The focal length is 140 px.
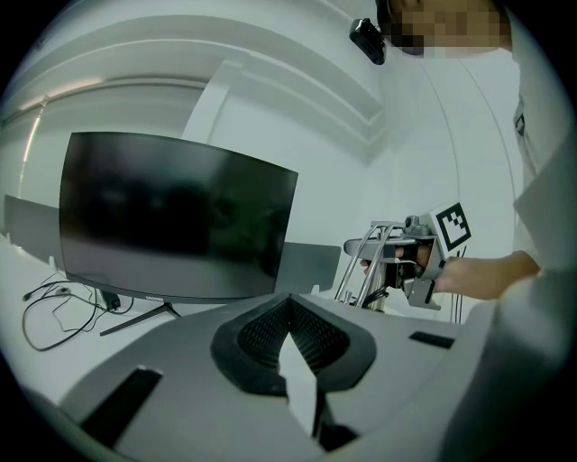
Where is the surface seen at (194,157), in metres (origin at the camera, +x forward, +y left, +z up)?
(0.218, 0.188, 0.144)

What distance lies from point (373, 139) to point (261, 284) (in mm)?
1096

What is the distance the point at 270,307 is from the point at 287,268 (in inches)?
18.50

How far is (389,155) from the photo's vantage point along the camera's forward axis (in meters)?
0.68

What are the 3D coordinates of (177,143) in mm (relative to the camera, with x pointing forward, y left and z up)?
(195, 220, 170)

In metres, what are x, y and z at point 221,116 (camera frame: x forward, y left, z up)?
(0.399, 0.260, 0.436)

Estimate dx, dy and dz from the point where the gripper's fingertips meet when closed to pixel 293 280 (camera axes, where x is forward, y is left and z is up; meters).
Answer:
(0.453, -0.010, -0.161)

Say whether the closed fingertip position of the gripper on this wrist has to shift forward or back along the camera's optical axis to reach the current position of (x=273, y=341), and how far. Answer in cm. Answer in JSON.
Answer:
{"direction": "back", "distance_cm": 2.9}

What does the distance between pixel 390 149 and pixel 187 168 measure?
3.401 ft

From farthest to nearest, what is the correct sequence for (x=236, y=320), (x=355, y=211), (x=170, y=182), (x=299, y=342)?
(x=355, y=211), (x=170, y=182), (x=299, y=342), (x=236, y=320)

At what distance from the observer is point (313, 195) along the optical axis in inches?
24.56

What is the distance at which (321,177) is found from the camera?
63.1 cm

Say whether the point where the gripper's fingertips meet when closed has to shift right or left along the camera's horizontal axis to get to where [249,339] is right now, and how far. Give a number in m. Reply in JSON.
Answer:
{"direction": "left", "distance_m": 0.030}

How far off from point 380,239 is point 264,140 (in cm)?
54.1

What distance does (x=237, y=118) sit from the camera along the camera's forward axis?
0.43m

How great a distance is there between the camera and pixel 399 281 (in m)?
0.18

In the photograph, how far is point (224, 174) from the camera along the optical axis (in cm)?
25.4

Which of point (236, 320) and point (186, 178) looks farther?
point (186, 178)

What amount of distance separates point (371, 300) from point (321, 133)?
0.74 m

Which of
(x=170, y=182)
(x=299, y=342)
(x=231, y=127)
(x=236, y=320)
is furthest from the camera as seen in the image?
(x=231, y=127)

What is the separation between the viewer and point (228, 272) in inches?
11.87

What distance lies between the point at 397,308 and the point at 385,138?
40.99 inches

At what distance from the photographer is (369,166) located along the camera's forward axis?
2.568ft

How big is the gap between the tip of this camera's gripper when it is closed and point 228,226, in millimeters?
230

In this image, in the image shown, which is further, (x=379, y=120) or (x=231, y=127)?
(x=379, y=120)

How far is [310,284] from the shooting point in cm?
61.0

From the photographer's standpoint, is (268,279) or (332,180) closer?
(268,279)
